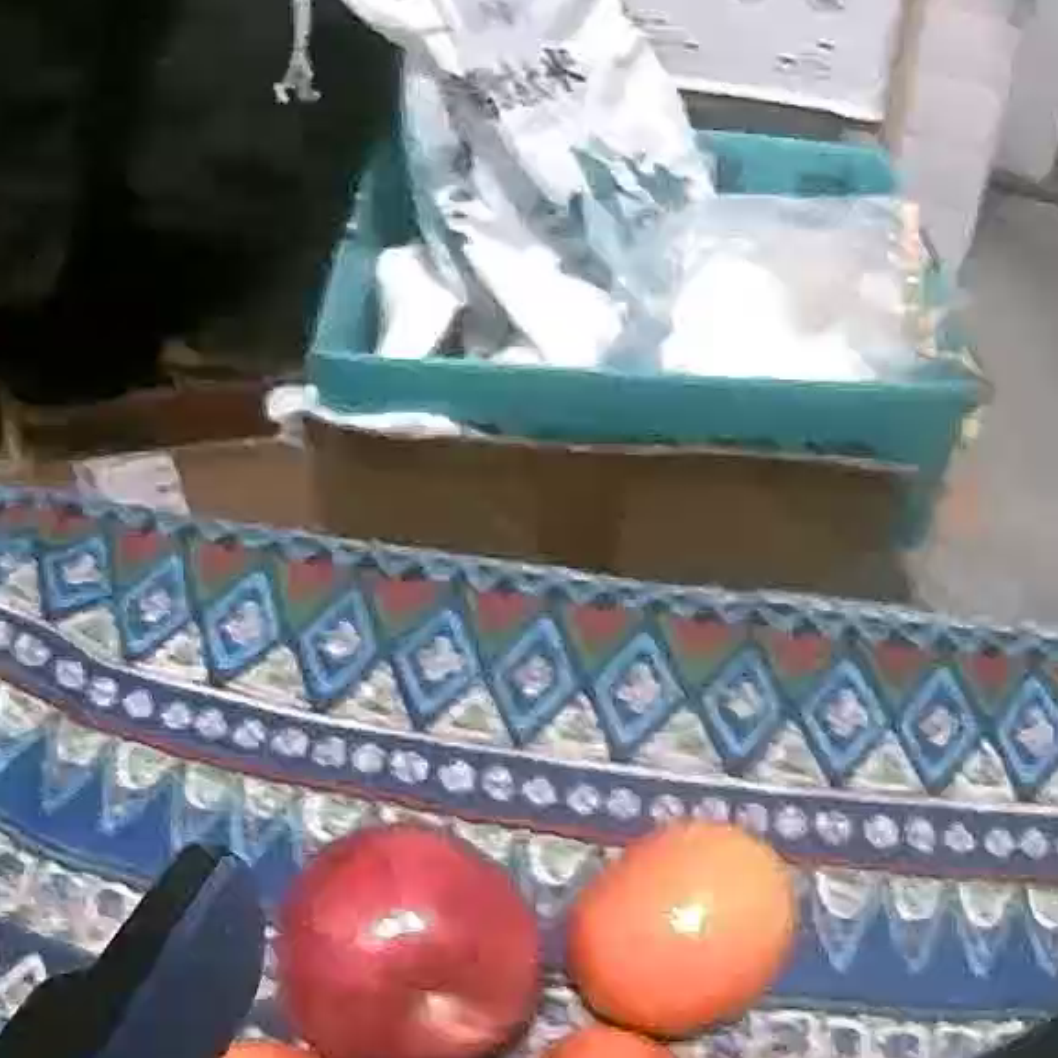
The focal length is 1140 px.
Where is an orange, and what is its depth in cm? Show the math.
Location: (688, 921)
Edge pixels: (600, 1014), (768, 845)
Apparent span = sqrt((768 - 600)^2 + (1014 - 845)^2) = 238 px
Actual span ≈ 6.6 cm
Depth = focal length * actual span / apparent span = 1140 * 6.6 / 238 = 31.6 cm
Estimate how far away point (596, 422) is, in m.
0.575
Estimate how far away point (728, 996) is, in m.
0.290
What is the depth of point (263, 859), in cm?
33.9
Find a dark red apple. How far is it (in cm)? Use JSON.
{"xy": [402, 947], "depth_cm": 26.8}
